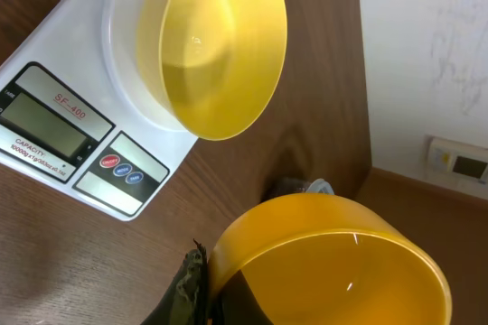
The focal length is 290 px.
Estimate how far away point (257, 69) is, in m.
0.239
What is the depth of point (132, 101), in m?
0.206
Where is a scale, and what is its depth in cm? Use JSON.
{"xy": [64, 117], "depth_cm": 19.2}
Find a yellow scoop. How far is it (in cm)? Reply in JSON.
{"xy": [211, 46], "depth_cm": 23.3}
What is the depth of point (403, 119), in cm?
67.2
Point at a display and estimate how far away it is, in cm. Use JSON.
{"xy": [26, 114], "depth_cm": 17.7}
